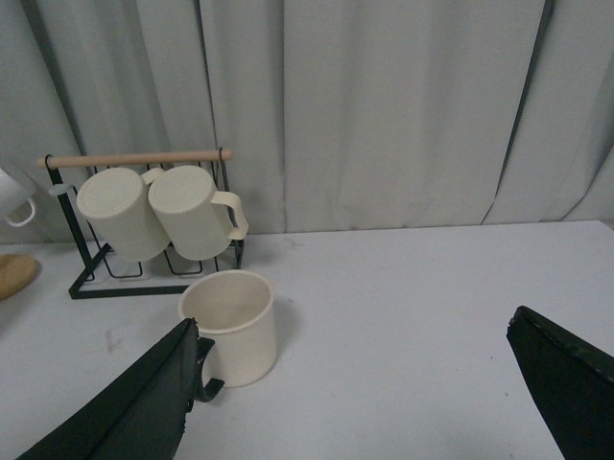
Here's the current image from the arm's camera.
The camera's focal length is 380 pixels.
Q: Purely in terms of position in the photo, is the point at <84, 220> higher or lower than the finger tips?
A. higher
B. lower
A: A.
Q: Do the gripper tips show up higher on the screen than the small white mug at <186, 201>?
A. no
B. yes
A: A.
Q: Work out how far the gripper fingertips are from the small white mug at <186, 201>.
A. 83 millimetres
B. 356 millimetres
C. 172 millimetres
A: B.
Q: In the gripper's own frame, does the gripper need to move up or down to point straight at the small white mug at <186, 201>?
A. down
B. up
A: A.
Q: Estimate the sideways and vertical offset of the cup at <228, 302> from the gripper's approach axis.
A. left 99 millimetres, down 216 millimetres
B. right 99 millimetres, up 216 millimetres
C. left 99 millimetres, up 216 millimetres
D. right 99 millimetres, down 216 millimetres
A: A.
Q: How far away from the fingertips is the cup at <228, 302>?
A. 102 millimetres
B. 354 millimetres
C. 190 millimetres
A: B.
